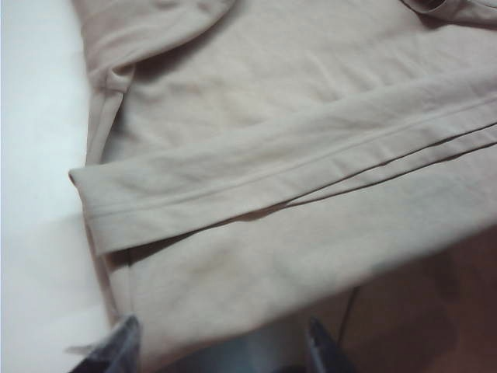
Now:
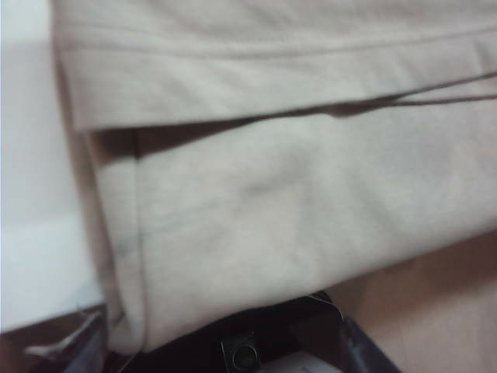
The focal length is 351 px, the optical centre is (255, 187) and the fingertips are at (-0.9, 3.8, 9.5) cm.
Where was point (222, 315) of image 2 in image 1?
[184, 348]
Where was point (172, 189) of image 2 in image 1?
[148, 277]
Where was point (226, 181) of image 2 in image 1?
[178, 269]
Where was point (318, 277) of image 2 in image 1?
[249, 321]
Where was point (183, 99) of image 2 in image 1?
[149, 229]
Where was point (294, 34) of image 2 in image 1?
[211, 182]
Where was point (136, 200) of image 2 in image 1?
[129, 285]
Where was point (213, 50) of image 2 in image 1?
[164, 202]
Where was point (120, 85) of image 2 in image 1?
[116, 230]
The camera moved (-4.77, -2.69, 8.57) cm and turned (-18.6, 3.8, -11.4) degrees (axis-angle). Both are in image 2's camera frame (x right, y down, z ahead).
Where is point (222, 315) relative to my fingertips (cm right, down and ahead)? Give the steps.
Same point in image 1: (184, 348)
Lens distortion: small
With the camera's turn undone = (184, 348) rotated by (18.6, -3.8, 11.4) degrees = (148, 209)
Shift in y = 209 − 315 = -106 px
Pixels from centre = 209 − 187 = 22 px
Depth = (focal length × move down − pixels from centre × move ahead) / shift = (351 × (-2.69) − 22 × 8.57) / (-106) = (-944.19 − 188.54) / (-106) = -1132.73 / (-106) = 10.7 cm
Right of the camera = (x − centre x) × depth / focal length = (222 − 255) × 10.7 / 351 = -1.0 cm
Down from the camera = (y − centre y) × depth / focal length = (315 − 187) × 10.7 / 351 = 3.9 cm
Offset = (right, down, depth) − fingertips = (-1.0, 3.9, 10.7) − (-0.9, 3.8, 9.5) = (-0.1, 0.1, 1.2) cm
Would the fingertips close on that exact spot? maybe
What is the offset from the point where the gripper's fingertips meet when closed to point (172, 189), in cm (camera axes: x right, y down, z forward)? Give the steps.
Same point in image 1: (148, 277)
Lens distortion: small
With the camera's turn undone = (148, 277) rotated by (18.6, -3.8, 11.4) degrees = (120, 137)
Shift in x = 120 − 172 = -52 px
Pixels from centre = 120 − 255 = -135 px
Depth = (focal length × move right − pixels from centre × move ahead) / shift = (351 × (-4.77) − (-135) × 8.57) / (-52) = (-1674.27 − (-1156.95)) / (-52) = -517.32 / (-52) = 9.9 cm
Right of the camera = (x − centre x) × depth / focal length = (172 − 255) × 9.9 / 351 = -2.3 cm
Down from the camera = (y − centre y) × depth / focal length = (189 − 187) × 9.9 / 351 = 0.1 cm
Offset = (right, down, depth) − fingertips = (-2.3, 0.1, 9.9) − (-0.9, 3.8, 9.5) = (-1.4, -3.7, 0.4) cm
Would the fingertips close on that exact spot? no
